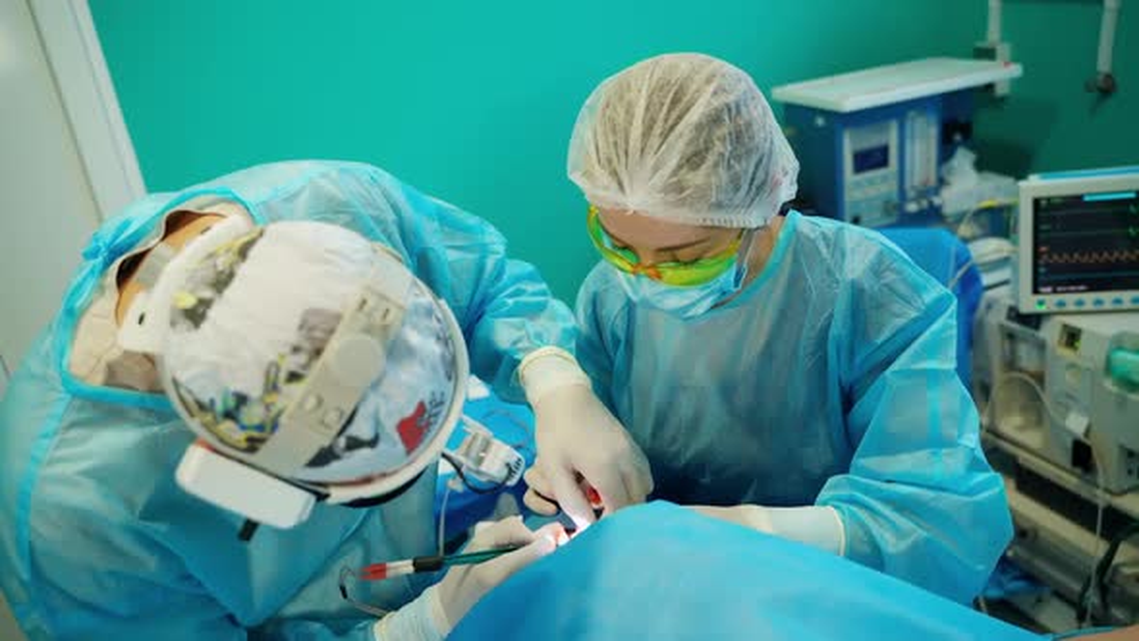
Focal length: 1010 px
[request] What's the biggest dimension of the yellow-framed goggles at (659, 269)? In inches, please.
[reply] 5.7 inches.
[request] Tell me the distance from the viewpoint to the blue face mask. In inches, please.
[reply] 43.9 inches.
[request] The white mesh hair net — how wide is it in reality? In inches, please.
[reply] 9.2 inches.
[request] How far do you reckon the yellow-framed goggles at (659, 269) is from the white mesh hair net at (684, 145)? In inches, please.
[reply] 5.3 inches.
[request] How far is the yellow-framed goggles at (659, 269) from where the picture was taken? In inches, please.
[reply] 42.1 inches.
